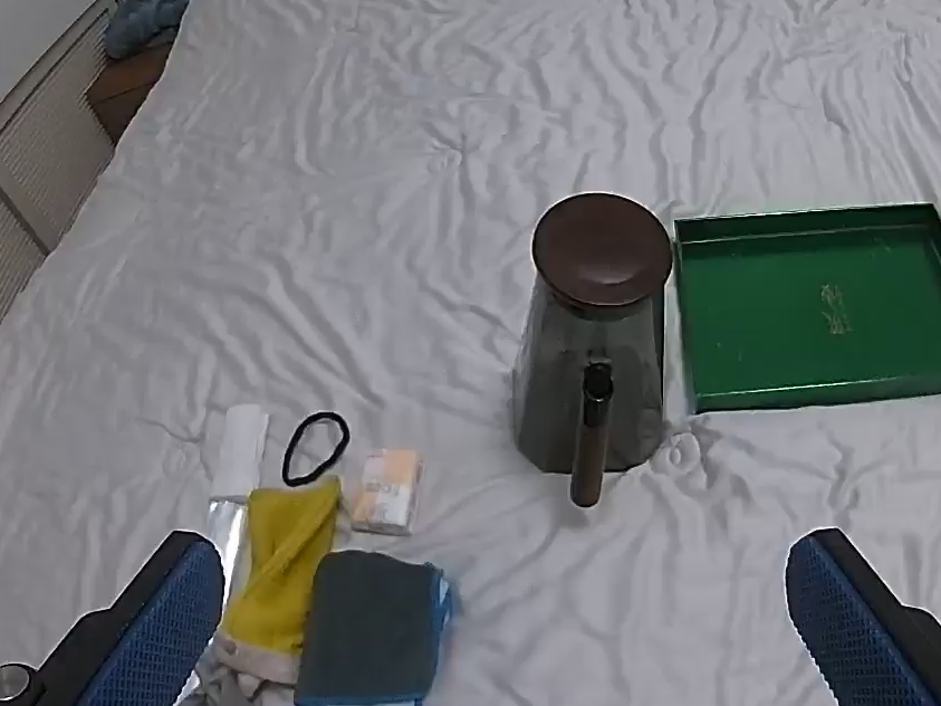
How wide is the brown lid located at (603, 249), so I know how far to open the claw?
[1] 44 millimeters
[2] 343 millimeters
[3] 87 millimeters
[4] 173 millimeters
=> 3
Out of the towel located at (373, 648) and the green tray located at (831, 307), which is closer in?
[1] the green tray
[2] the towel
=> 2
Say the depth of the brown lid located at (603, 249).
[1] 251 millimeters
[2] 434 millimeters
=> 2
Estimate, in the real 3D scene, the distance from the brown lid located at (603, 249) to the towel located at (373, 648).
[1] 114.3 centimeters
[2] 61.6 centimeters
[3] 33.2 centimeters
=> 3
